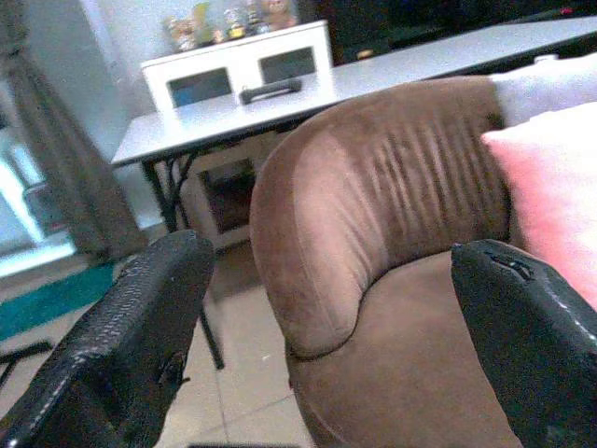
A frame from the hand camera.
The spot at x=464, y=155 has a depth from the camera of 0.843 m.
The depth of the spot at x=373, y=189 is 0.812 m.
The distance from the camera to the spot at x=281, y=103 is 1.099 m.
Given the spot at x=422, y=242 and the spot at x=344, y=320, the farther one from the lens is the spot at x=422, y=242.
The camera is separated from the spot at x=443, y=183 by 0.843 m.
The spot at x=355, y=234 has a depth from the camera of 0.764 m.
